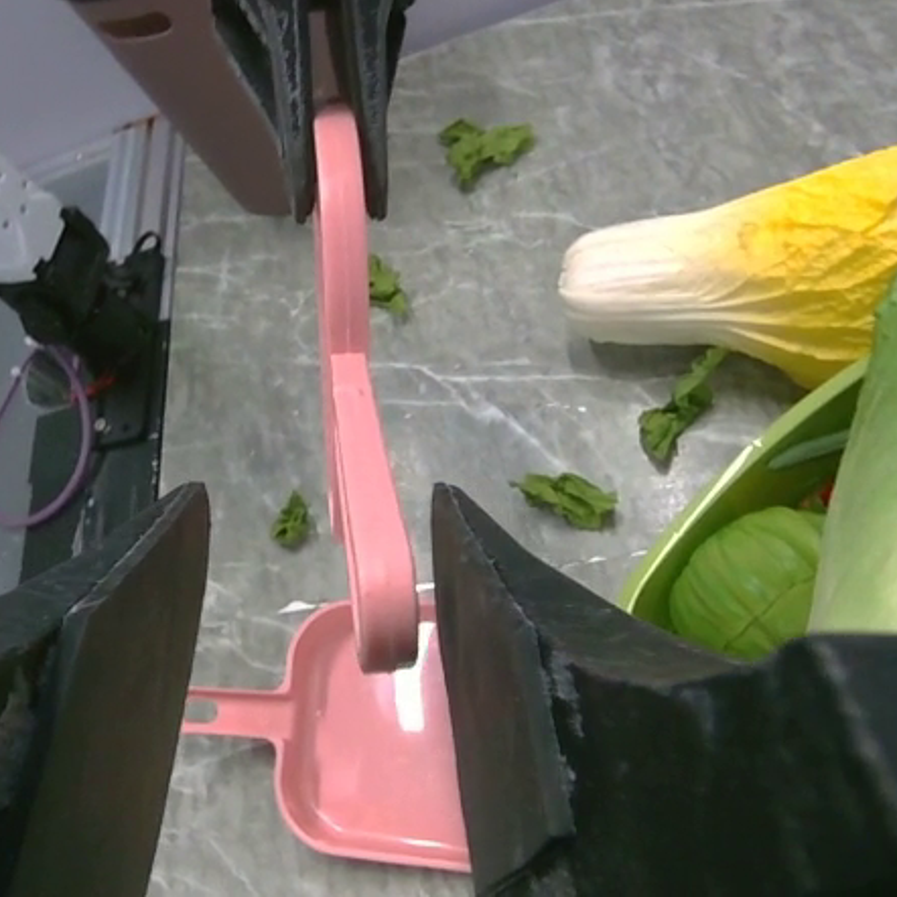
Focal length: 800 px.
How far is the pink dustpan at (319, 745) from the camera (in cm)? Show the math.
Physical size ≈ 12.6 cm
Edges: (303, 626), (334, 855)
Size in pixels = √((334 − 303)² + (855 − 626)²) = 231 px
Distance from the camera = focal length × physical size / size in pixels = 800 × 12.6 / 231 = 43.6 cm
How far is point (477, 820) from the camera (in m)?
0.094
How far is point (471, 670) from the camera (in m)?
0.098
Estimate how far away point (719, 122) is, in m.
0.585
